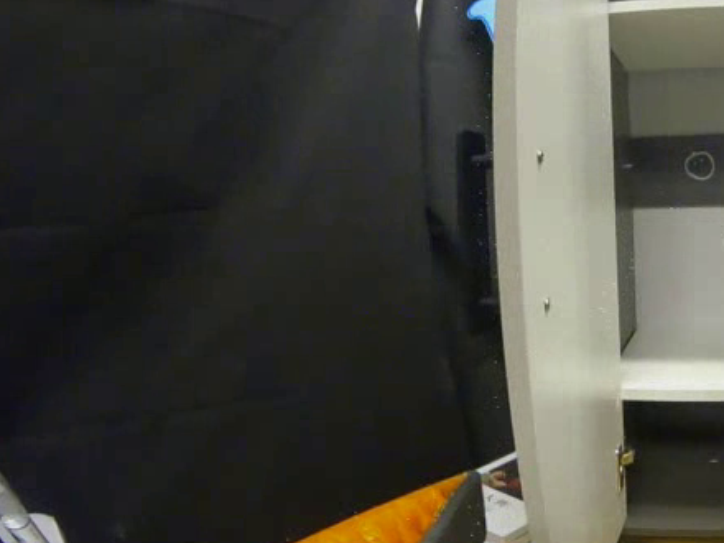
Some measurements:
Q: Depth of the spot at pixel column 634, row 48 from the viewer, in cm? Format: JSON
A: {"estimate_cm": 52.4}
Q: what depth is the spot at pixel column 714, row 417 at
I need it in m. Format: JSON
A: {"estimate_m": 0.624}
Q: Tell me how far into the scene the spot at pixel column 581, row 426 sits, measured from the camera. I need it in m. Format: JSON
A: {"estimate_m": 0.341}
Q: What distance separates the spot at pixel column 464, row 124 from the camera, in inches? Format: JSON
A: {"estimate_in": 43.9}
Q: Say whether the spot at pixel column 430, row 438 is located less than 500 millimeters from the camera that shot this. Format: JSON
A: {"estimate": false}
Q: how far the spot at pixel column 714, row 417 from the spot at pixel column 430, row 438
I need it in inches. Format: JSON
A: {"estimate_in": 27.4}
